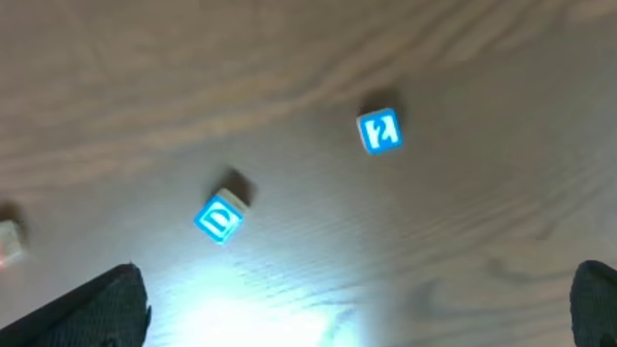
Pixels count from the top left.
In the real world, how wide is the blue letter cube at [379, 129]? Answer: 32 millimeters.
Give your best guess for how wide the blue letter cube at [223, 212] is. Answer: 36 millimeters.
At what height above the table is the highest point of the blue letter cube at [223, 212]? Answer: 30 millimeters.
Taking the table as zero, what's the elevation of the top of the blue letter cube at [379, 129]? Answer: 30 millimeters.
